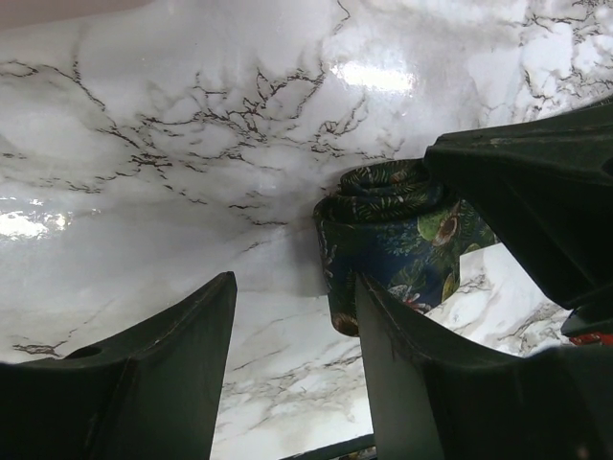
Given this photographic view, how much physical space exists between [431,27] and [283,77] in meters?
0.08

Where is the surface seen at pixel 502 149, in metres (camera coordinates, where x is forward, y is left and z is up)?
(0.127, -0.066, 0.029)

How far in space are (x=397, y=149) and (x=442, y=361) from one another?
0.15m

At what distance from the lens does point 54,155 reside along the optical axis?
13.5 centimetres

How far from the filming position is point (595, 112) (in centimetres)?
11.2

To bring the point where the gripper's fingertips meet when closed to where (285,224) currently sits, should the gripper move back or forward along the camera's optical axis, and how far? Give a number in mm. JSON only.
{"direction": "forward", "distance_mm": 33}

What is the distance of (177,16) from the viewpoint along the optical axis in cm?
13.6

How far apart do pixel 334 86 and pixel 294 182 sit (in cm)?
4.7

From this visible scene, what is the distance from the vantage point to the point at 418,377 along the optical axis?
0.06 metres

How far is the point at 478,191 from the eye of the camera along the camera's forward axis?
146 mm

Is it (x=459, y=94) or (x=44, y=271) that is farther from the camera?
(x=459, y=94)

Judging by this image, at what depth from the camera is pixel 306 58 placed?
160 mm

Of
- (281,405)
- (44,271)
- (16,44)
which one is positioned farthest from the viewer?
(281,405)

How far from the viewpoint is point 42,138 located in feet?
0.43

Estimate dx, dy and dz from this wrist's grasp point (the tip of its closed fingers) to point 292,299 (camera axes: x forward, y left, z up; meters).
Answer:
(0.049, 0.002, -0.015)

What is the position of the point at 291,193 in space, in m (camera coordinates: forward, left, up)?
(0.178, 0.008, 0.020)

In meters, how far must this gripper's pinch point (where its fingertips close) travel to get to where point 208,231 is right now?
0.05

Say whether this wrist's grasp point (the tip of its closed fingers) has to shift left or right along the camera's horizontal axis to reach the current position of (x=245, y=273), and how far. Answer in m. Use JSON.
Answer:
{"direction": "left", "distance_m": 0.024}

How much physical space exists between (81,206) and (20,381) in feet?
0.39

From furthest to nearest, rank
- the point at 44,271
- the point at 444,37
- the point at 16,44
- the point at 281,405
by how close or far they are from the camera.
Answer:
the point at 281,405 > the point at 444,37 > the point at 44,271 > the point at 16,44

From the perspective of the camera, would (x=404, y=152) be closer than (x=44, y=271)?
No

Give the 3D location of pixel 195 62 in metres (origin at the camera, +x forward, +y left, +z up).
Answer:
(0.144, 0.044, 0.066)

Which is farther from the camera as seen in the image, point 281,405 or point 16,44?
point 281,405

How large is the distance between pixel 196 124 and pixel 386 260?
0.311ft

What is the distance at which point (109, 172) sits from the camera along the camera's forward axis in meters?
0.14

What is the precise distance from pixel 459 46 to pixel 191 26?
13.1 cm

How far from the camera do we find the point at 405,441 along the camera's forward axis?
2.90 inches
